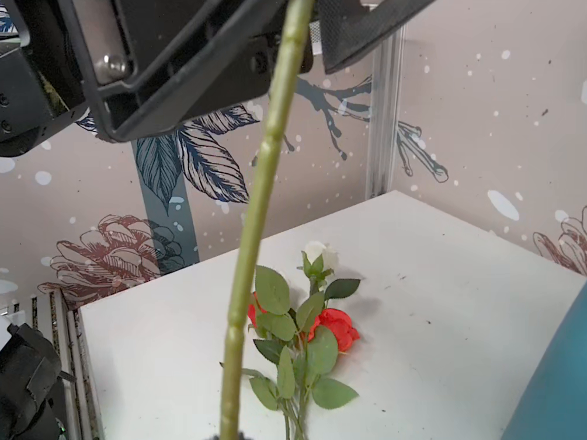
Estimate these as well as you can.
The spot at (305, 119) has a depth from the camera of 0.832 m.
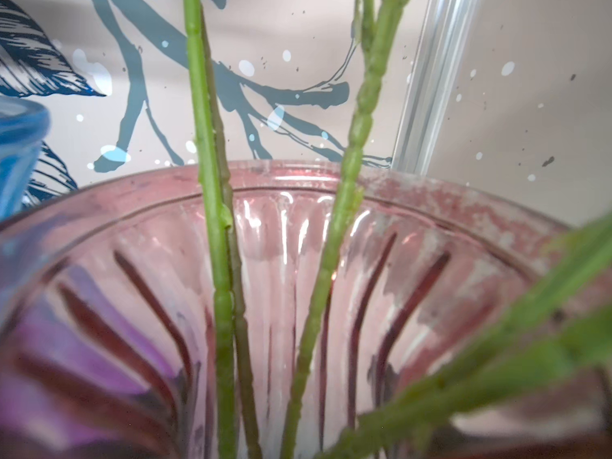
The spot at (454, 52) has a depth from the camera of 0.356 m.
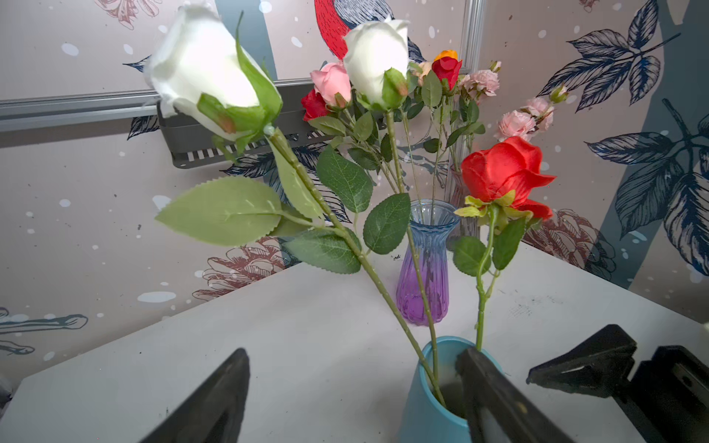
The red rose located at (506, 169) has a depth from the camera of 0.207 m.
